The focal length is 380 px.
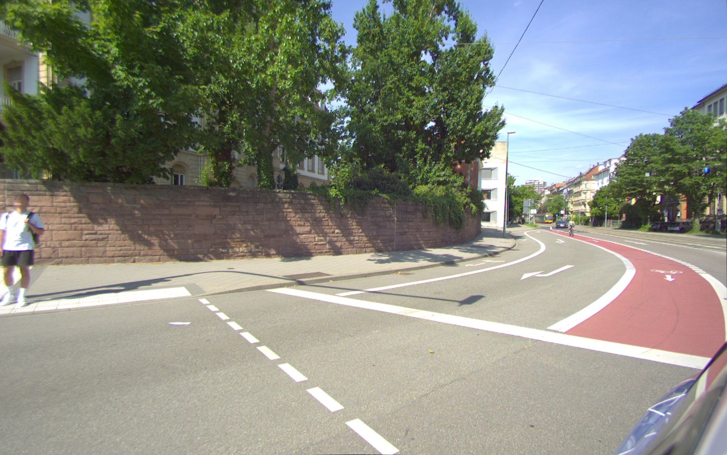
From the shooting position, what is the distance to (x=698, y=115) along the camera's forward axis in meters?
47.8

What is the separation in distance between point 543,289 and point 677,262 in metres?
9.32

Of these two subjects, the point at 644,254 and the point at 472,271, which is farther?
the point at 644,254

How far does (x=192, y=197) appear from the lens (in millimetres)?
12041

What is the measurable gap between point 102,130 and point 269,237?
18.8 ft

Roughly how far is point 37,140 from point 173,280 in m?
4.81

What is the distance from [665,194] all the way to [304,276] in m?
74.9

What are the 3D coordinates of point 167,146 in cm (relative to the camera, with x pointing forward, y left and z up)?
(1276, 648, 250)

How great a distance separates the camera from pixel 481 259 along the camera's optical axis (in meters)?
15.5

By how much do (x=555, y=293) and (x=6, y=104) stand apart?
14.6 metres

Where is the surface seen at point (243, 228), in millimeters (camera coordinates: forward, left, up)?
(12814, 3920, -160)

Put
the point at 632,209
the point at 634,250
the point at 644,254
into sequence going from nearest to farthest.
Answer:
the point at 644,254
the point at 634,250
the point at 632,209

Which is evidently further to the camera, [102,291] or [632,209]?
[632,209]

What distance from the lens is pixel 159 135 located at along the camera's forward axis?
11.5 m

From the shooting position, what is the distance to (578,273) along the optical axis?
1129cm

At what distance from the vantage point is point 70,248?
35.6 ft

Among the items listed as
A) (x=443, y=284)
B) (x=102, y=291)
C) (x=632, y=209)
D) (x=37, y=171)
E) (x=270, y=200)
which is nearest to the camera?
(x=102, y=291)

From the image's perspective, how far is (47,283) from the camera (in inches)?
328

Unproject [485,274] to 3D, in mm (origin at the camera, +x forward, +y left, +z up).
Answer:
(11108, -3745, -1461)

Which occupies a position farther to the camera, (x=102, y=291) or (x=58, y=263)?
(x=58, y=263)

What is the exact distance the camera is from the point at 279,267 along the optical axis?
443 inches

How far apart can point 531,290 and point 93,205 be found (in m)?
12.1

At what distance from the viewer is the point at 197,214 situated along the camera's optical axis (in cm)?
1213
